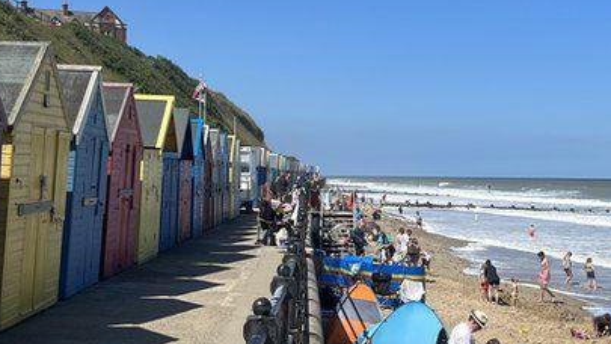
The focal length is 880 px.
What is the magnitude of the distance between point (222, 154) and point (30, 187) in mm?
23883

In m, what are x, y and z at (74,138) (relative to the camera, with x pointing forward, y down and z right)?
(15.00, -0.55, -3.88)

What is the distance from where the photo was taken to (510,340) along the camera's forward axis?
21670mm

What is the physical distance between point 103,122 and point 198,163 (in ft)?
42.2

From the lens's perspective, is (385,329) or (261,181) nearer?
(385,329)

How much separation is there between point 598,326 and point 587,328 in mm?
1155

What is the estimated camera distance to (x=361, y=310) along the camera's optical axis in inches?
702

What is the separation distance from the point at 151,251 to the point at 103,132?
6.10 meters

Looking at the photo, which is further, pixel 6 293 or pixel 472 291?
pixel 472 291

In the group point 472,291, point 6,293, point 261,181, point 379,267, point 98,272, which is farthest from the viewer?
point 261,181

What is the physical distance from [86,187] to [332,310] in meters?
5.32

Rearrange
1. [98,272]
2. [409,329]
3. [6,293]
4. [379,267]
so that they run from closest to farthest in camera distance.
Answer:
[6,293], [409,329], [98,272], [379,267]

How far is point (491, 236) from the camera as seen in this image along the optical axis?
209 ft

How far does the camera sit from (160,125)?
73.2 feet

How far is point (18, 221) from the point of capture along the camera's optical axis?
41.2ft

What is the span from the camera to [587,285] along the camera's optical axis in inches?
1343

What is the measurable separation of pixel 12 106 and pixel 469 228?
62.9 m

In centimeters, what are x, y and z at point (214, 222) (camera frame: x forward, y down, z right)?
(3511, 204, -359)

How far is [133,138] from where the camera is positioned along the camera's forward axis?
63.8ft

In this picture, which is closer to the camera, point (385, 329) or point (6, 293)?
point (6, 293)

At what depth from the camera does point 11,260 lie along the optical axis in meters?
12.3

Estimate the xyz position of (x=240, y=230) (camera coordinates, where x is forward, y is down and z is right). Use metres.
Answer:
(34.69, 2.31, -2.54)

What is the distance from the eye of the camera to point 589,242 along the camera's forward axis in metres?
57.9
